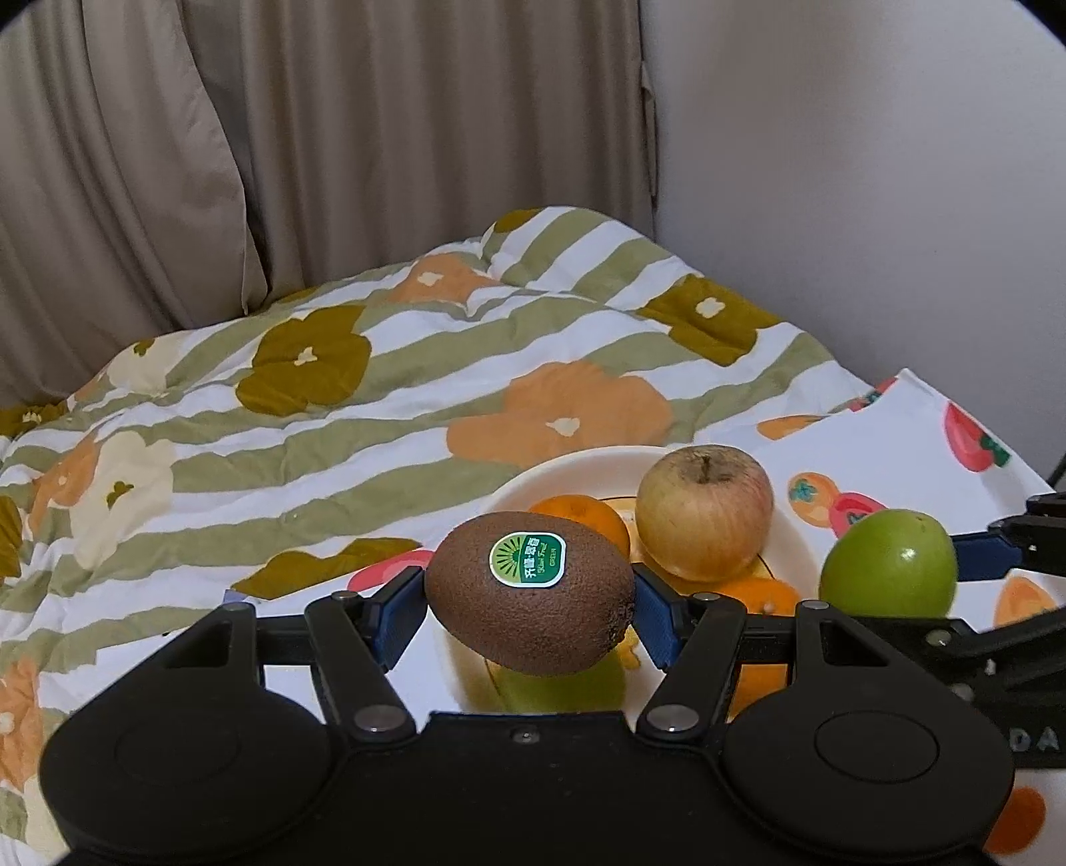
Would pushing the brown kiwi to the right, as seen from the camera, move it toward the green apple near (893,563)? yes
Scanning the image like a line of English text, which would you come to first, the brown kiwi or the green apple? the brown kiwi
